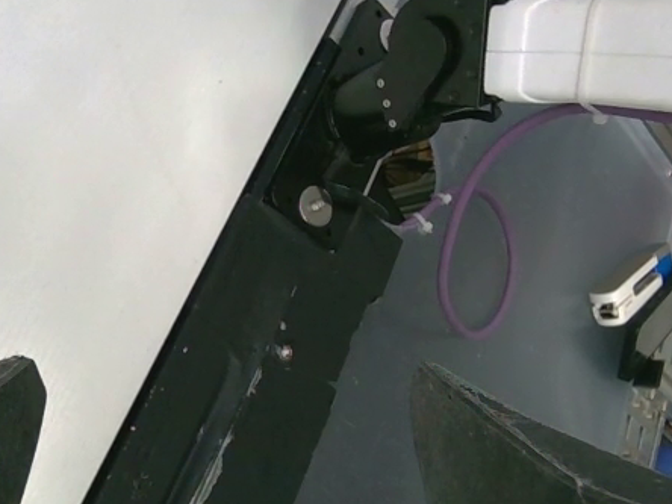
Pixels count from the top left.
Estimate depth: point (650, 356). I'd say 738 millimetres.
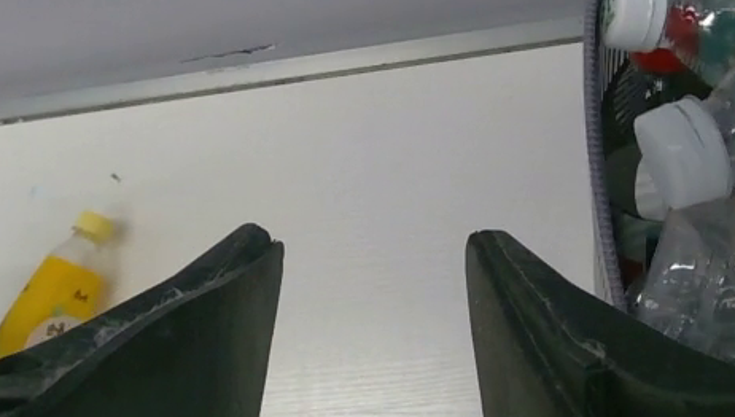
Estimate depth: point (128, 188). I'd say 628 millimetres.
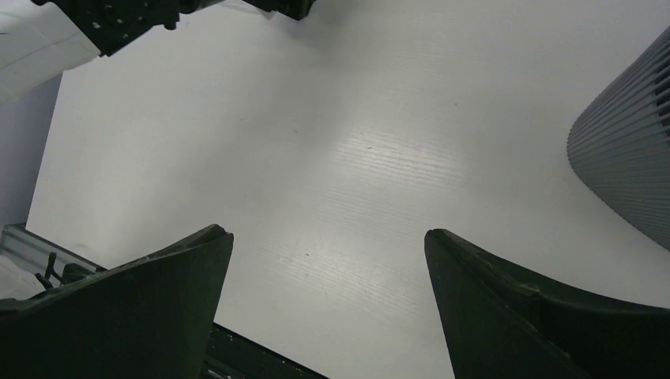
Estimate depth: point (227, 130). I'd say 512 millimetres.
